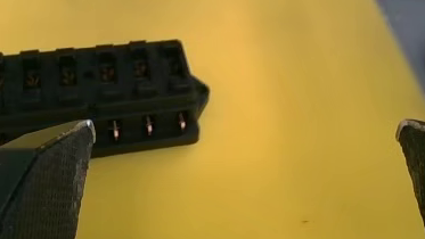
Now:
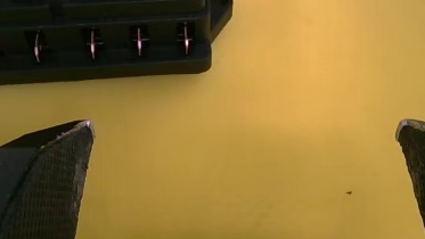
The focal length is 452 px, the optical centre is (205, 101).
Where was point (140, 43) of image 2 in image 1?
[150, 127]
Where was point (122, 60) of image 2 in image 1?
[137, 140]
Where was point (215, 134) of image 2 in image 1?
[209, 188]
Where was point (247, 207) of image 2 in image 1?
[238, 237]
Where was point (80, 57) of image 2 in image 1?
[105, 140]
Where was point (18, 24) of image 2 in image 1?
[64, 120]
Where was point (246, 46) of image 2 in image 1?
[222, 121]
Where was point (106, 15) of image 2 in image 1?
[127, 109]
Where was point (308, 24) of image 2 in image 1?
[263, 102]
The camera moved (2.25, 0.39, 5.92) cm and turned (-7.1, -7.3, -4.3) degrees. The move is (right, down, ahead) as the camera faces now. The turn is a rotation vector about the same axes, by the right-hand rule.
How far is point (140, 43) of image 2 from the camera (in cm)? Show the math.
Same point in image 1: (150, 127)
Lens distortion: small
With the camera's turn undone = (150, 127) rotated by (7.1, 7.3, 4.3) degrees = (208, 69)
Shift in x = 208 - 140 = 68 px
Pixels from centre = 208 - 205 = 3 px
Depth = (focal length * move right - pixels from centre * move ahead) / shift = (452 * 2.25 - 3 * 5.92) / 68 = (1017 - 17.76) / 68 = 999.24 / 68 = 14.7 cm
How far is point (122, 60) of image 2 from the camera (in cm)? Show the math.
Same point in image 1: (137, 140)
Lens distortion: small
With the camera's turn undone = (137, 140) rotated by (7.1, 7.3, 4.3) degrees = (195, 81)
Shift in x = 195 - 122 = 73 px
Pixels from centre = 195 - 205 = -10 px
Depth = (focal length * move right - pixels from centre * move ahead) / shift = (452 * 2.25 - (-10) * 5.92) / 73 = (1017 - (-59.2)) / 73 = 1076.2 / 73 = 14.7 cm
